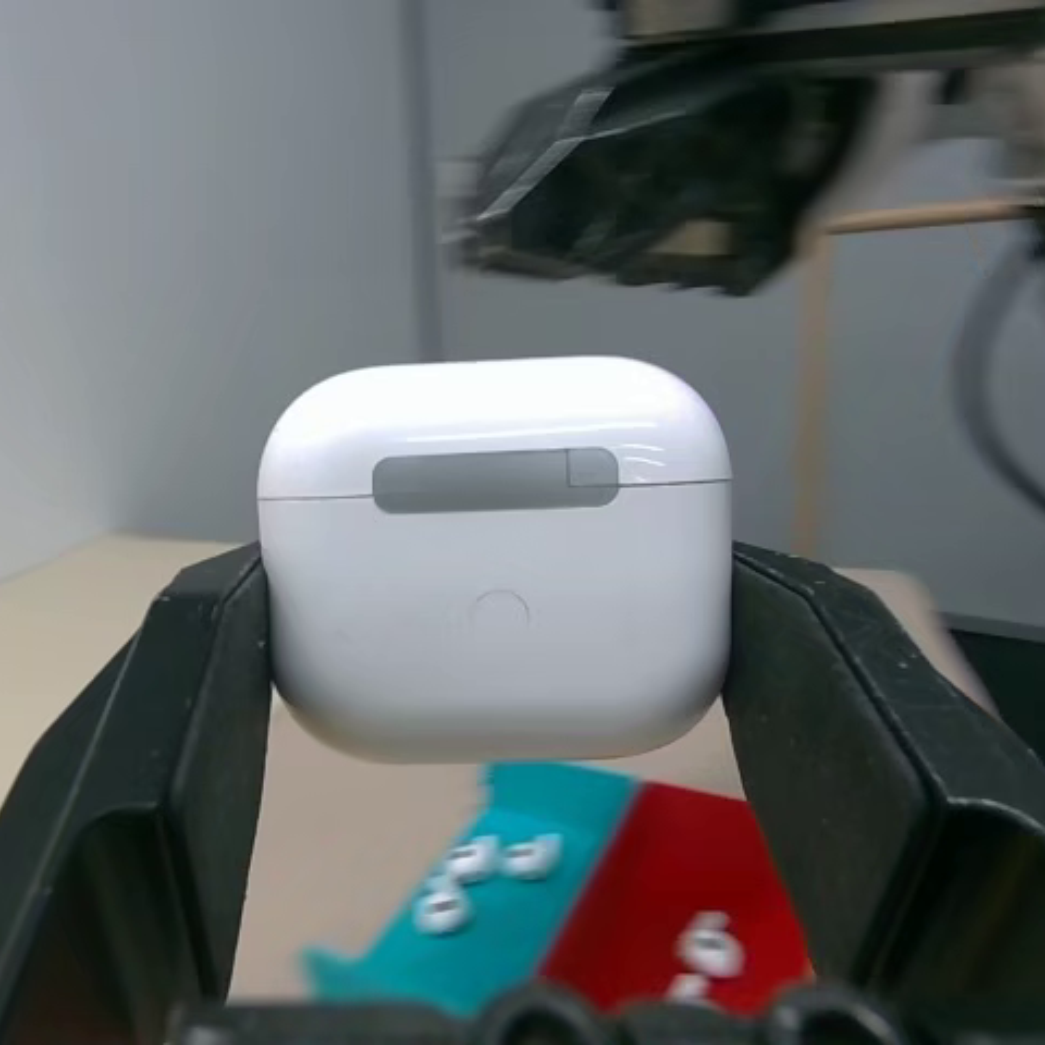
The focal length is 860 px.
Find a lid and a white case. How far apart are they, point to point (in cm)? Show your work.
Lid: pixel (482, 429), depth ≈ 8.6 cm
White case: pixel (497, 538), depth ≈ 8.8 cm
Difference across the image ≈ 1.1 cm
Depth difference = 8.8 - 8.6 = 0.2 cm
Distance = √(difference across the image² + depth difference²) = √(1.1² + 0.2²) = 1.1 cm
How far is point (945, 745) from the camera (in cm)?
6.1
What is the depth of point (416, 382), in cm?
8.9
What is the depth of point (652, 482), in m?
0.085
